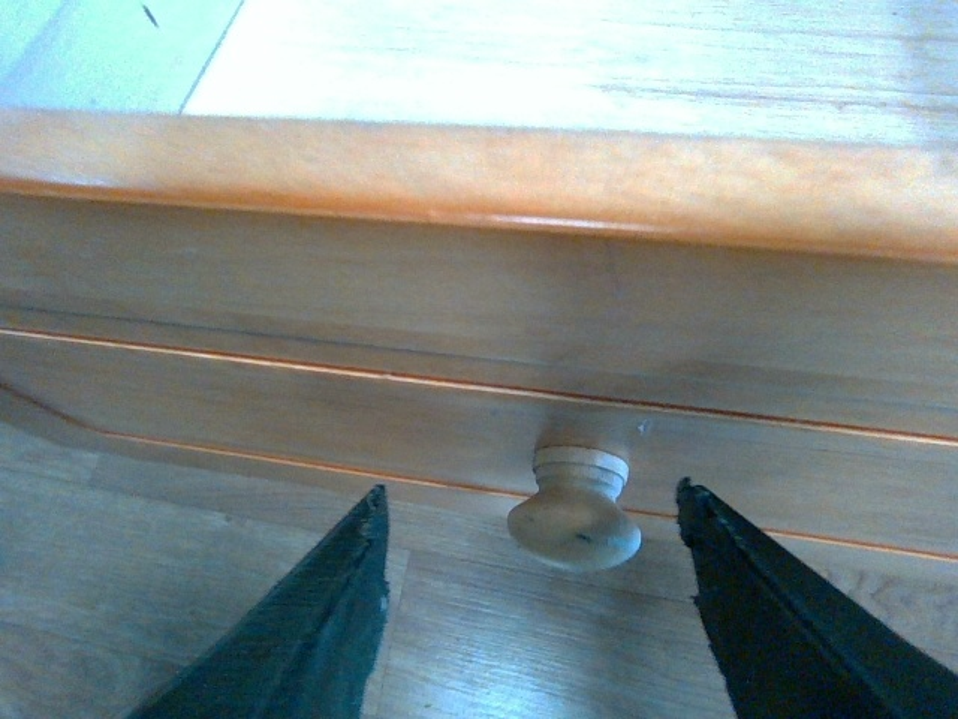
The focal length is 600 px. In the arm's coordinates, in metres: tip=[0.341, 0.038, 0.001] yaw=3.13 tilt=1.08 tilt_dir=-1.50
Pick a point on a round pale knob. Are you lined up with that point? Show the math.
Round pale knob: pixel (578, 513)
Going straight down, the gripper lands at: (529, 515)
Error right in the image ≈ 0.009 m
Error up in the image ≈ -0.001 m
Image right, in the arm's axes = (cos(yaw), sin(yaw)) = (cos(3.13), sin(3.13)) = (-1.000, 0.012)
Image up, in the arm's axes = (-sin(yaw), cos(yaw)) = (-0.012, -1.000)
Move = error right × image right + error up × image up = 0.009 × (-1.000, 0.012) + (-0.001) × (-0.012, -1.000) = (-0.009, 0.001) m
New position = tip + move = (0.341, 0.038) + (-0.009, 0.001) = (0.332, 0.039) m
Length of the move = √((-0.009)² + 0.001²) = 0.009 m
Lined up (within 0.02 m)? 0.009 < 0.02, so yes
